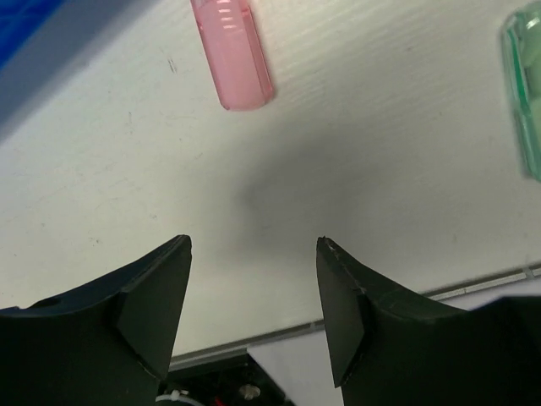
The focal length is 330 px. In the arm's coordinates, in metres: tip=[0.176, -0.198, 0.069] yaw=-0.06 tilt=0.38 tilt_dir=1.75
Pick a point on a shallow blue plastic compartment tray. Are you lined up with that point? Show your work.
Shallow blue plastic compartment tray: at (21, 16)
Where the gripper would land: (265, 184)
Offset right in the picture ~ -0.111 m
Offset up in the picture ~ 0.090 m
Picture right, in the arm's axes = (cos(yaw), sin(yaw)) = (cos(-0.06), sin(-0.06)) = (0.998, -0.060)
Picture up, in the arm's axes = (-sin(yaw), cos(yaw)) = (0.060, 0.998)
Move = offset right * picture right + offset up * picture up = -0.111 * (0.998, -0.060) + 0.090 * (0.060, 0.998) = (-0.105, 0.096) m
Goal = tip + move = (0.176, -0.198) + (-0.105, 0.096) = (0.071, -0.102) m
Distance to move = sqrt((-0.105)**2 + 0.096**2) = 0.142 m
Lined up (within 0.02 m)? 0.142 >= 0.02, so no
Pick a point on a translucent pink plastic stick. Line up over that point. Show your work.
Translucent pink plastic stick: at (233, 51)
Where the gripper would land: (265, 184)
Offset right in the picture ~ -0.015 m
Offset up in the picture ~ 0.074 m
Picture right, in the arm's axes = (cos(yaw), sin(yaw)) = (cos(-0.06), sin(-0.06)) = (0.998, -0.060)
Picture up, in the arm's axes = (-sin(yaw), cos(yaw)) = (0.060, 0.998)
Move = offset right * picture right + offset up * picture up = -0.015 * (0.998, -0.060) + 0.074 * (0.060, 0.998) = (-0.011, 0.075) m
Goal = tip + move = (0.176, -0.198) + (-0.011, 0.075) = (0.165, -0.123) m
Distance to move = sqrt((-0.011)**2 + 0.075**2) = 0.076 m
Lined up before the move (within 0.02 m)? 0.076 >= 0.02, so no
